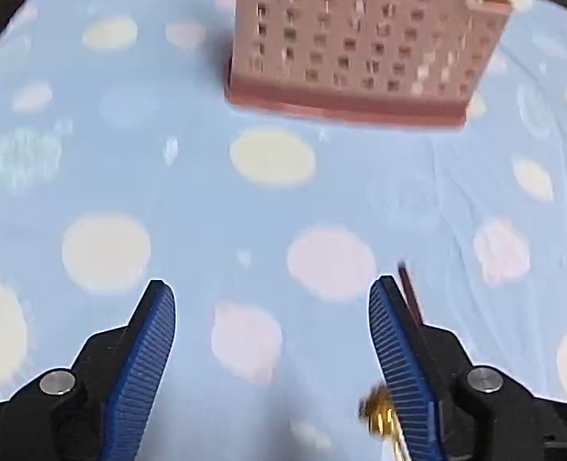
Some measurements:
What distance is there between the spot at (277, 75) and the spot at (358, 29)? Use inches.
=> about 2.5 in
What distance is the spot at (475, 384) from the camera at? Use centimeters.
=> about 7.9 cm
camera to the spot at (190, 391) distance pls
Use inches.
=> about 8.3 in
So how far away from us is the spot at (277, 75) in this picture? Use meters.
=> about 0.307 m
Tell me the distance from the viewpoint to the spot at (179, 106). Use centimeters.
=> about 31.6 cm
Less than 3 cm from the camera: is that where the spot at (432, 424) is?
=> no
